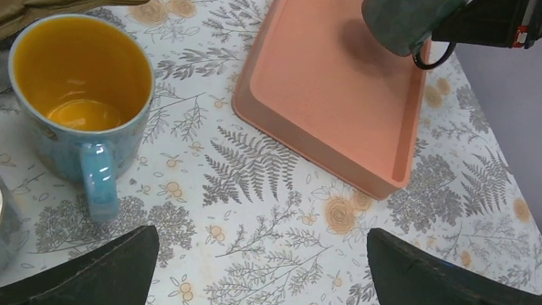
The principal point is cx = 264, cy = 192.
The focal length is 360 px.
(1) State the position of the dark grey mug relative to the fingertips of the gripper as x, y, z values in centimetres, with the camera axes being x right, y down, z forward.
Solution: (16.0, -22.5, 24.7)
